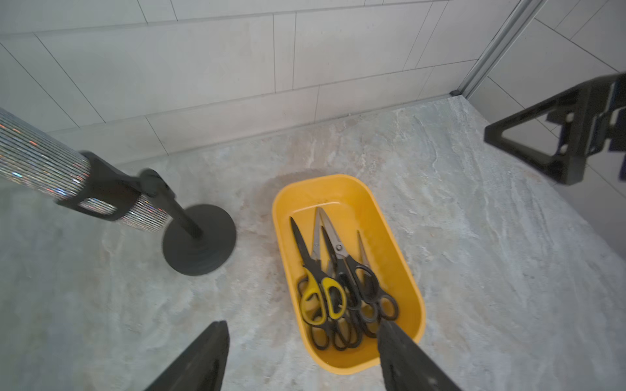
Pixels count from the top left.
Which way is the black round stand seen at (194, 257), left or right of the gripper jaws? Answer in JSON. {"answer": "left"}
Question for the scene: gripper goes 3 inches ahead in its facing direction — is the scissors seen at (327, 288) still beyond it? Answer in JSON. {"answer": true}
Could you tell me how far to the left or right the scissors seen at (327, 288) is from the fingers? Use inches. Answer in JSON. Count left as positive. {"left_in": -1.1}
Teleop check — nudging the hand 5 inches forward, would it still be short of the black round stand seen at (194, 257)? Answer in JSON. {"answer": true}
